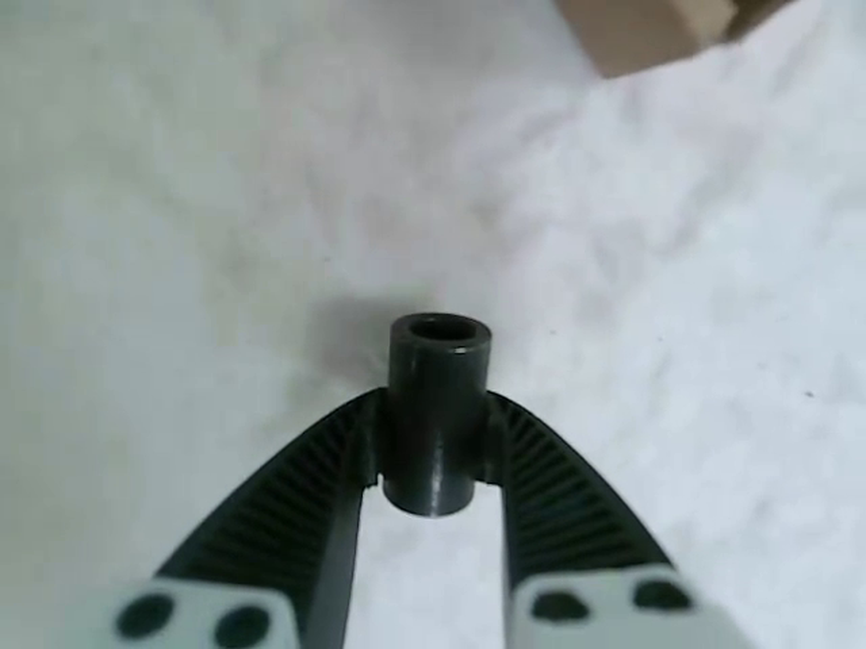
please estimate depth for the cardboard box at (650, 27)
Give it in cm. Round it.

approx. 9 cm

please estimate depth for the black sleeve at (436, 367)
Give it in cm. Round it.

approx. 11 cm

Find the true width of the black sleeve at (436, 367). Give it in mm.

approx. 17 mm

